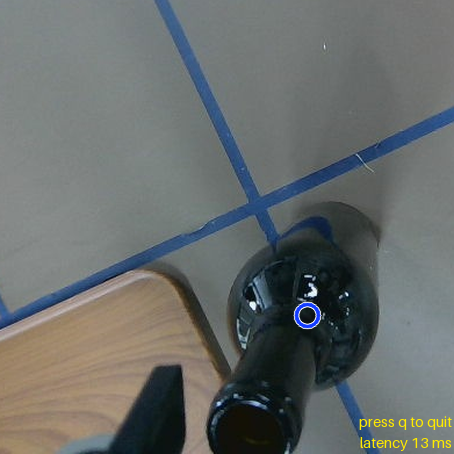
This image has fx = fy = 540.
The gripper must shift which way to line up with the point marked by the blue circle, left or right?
I'd say left.
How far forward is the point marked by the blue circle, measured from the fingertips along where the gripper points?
About 68 millimeters, forward only.
